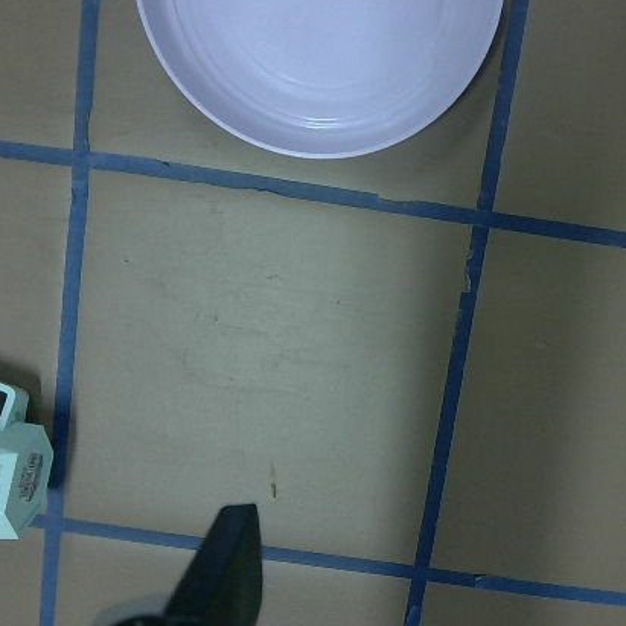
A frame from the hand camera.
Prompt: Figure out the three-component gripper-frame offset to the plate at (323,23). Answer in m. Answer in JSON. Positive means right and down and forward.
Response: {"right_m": -0.068, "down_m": -0.166, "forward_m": 0.263}

